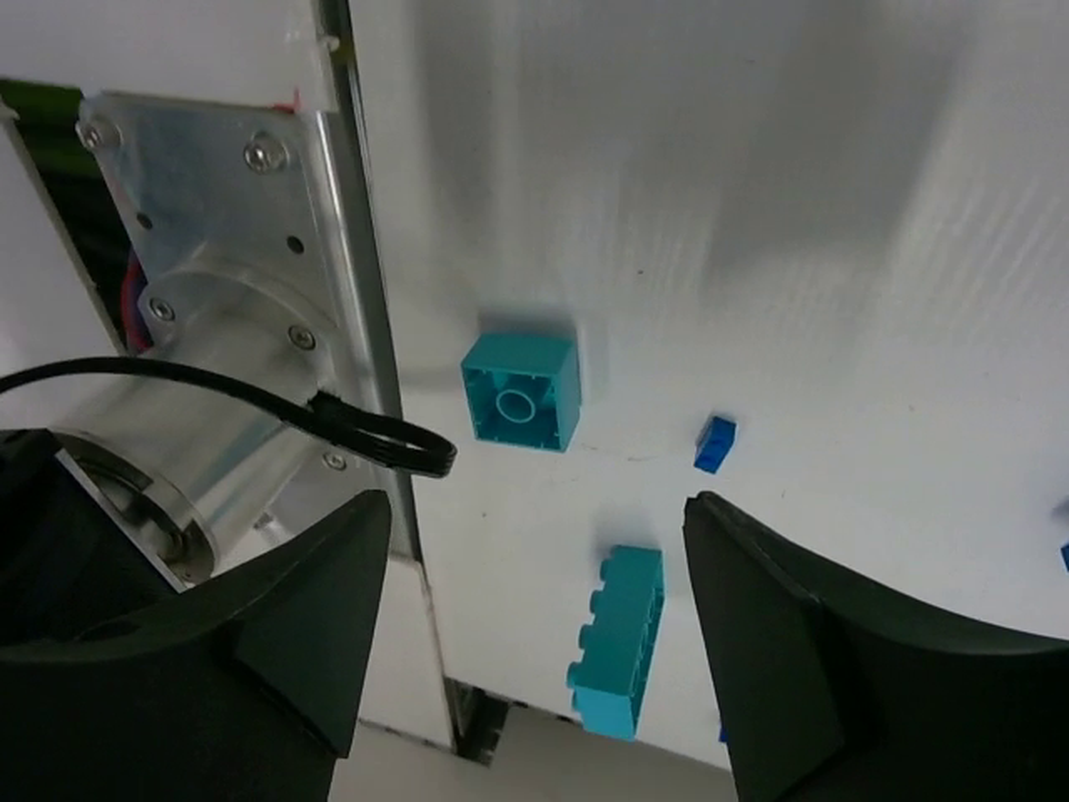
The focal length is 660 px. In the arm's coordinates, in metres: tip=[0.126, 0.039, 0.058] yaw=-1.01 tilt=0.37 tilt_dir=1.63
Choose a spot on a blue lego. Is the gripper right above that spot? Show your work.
Blue lego: at (521, 376)
Going straight down, the gripper lands at: (614, 332)
Gap right in the image ≈ -0.025 m
Gap up in the image ≈ -0.011 m
Image right, in the arm's axes = (cos(yaw), sin(yaw)) = (cos(-1.01), sin(-1.01)) = (0.532, -0.847)
Image up, in the arm's axes = (-sin(yaw), cos(yaw)) = (0.847, 0.532)
Move = gap right × image right + gap up × image up = -0.025 × (0.532, -0.847) + (-0.011) × (0.847, 0.532) = (-0.023, 0.015) m
Goal = tip + move = (0.126, 0.039) + (-0.023, 0.015) = (0.103, 0.054) m
Distance to move = √((-0.023)² + 0.015²) = 0.027 m
Lined up (within 0.02 m)? 0.027 ≥ 0.02, so no
